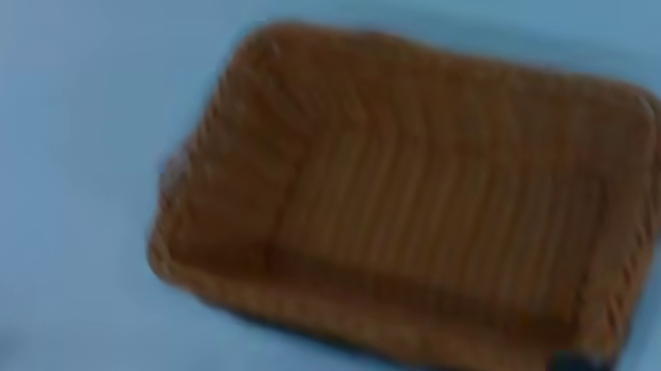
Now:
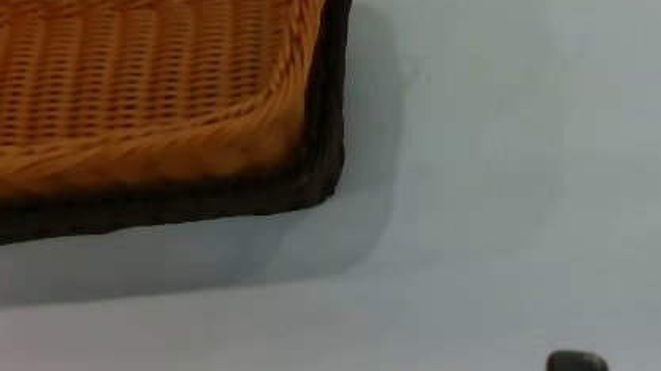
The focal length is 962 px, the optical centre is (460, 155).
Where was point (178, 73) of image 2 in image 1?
[493, 233]
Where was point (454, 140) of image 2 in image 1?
out of view
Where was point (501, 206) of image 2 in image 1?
out of view
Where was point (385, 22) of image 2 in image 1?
out of view
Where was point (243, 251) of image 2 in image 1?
out of view
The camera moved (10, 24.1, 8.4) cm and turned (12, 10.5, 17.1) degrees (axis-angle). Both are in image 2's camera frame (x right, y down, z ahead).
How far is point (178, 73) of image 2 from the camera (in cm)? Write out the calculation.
Same point in image 1: (493, 233)
Lens distortion: small
Corrected for the turn = (493, 233) rotated by (-12, -10.5, -17.1) degrees = (369, 454)
Disparity in y = 454 - 73 = 381 px
Pixels from centre = 454 - 155 = 299 px
Depth = (focal length · move down - pixels from centre · move ahead) / disparity = (962 · 24.1 - 299 · 8.4) / 381 = (23184.2 - 2511.6) / 381 = 20672.6 / 381 = 54.3 cm
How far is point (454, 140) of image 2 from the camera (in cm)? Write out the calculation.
Same point in image 1: out of view, so can't triangulate
Estimated depth ≈ 52.3 cm
